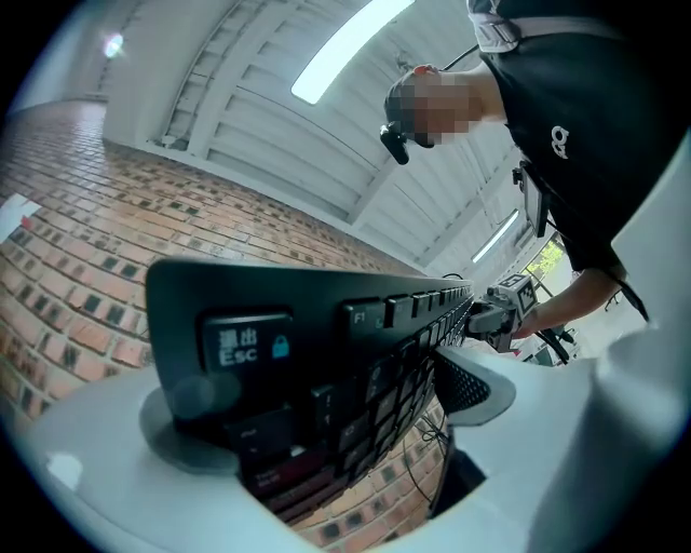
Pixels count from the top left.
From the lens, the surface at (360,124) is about 45.8 in away.
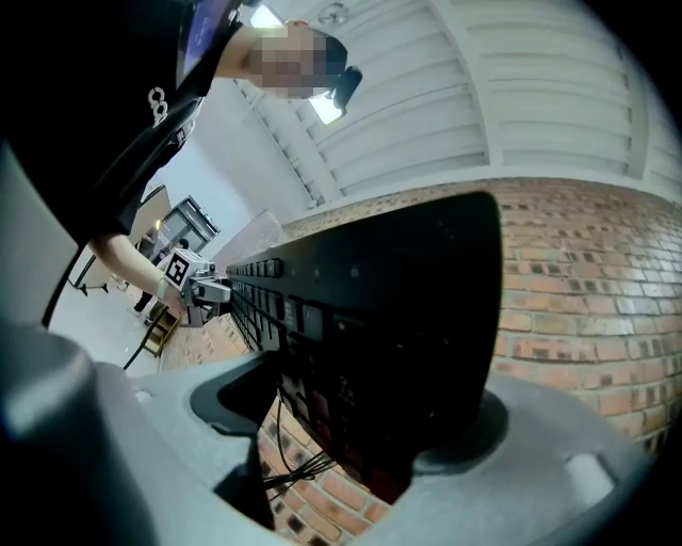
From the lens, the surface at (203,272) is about 10.6 in away.
